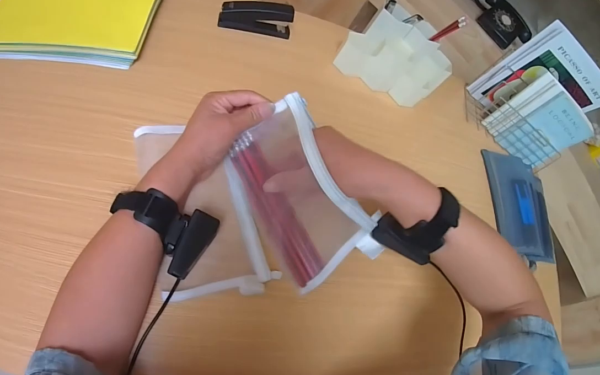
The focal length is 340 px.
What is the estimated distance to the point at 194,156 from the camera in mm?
320

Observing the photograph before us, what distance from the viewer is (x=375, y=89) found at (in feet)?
1.820

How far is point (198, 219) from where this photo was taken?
0.326 m

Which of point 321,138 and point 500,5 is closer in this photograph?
point 321,138

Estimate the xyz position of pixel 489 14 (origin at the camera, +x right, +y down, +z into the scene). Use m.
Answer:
(0.630, -0.582, 0.893)

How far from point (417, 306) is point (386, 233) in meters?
0.144

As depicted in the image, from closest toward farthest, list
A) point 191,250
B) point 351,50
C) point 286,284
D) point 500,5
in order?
point 191,250 < point 286,284 < point 351,50 < point 500,5

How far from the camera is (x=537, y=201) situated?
595 millimetres

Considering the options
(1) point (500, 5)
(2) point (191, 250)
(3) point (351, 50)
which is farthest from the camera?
(1) point (500, 5)

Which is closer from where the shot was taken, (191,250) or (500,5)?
(191,250)

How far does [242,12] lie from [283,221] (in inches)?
13.45

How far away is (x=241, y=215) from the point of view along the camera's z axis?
38.0cm

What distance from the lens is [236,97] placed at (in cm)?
34.9

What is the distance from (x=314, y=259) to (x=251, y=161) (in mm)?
133

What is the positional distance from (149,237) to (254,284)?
0.390 feet

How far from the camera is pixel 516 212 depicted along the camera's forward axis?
0.564m

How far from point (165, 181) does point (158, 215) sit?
3.3cm

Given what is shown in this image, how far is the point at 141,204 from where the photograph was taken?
0.938 feet

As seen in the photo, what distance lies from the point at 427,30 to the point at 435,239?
0.387m

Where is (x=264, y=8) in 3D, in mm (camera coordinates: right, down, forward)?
(-54, -283, 482)

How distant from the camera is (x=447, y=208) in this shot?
0.986 ft

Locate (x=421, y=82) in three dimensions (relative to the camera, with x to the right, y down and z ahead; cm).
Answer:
(21.4, -18.4, 54.9)
